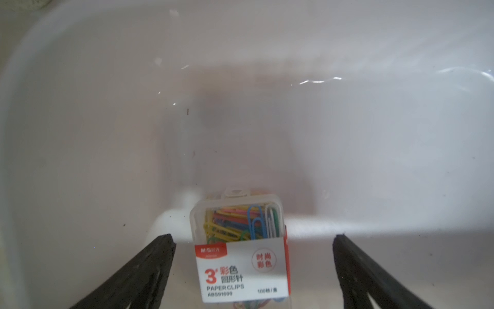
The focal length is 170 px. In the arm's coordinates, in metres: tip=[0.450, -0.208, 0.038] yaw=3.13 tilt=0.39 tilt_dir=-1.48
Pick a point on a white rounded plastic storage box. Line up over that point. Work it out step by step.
White rounded plastic storage box: pixel (328, 102)
Where the gripper would land: (248, 246)
Error right in the picture ≈ 0.047 m
Error up in the picture ≈ 0.075 m
Picture right, in the arm's axes = (cos(yaw), sin(yaw)) = (cos(3.13), sin(3.13)) = (-1.000, 0.012)
Picture up, in the arm's axes = (-sin(yaw), cos(yaw)) = (-0.012, -1.000)
Move = error right × picture right + error up × picture up = 0.047 × (-1.000, 0.012) + 0.075 × (-0.012, -1.000) = (-0.048, -0.074) m
Target = tip + move = (0.450, -0.208) + (-0.048, -0.074) = (0.402, -0.282) m
Distance to move = √((-0.048)² + (-0.074)²) = 0.088 m
Already lined up (within 0.02 m)? 0.088 ≥ 0.02, so no
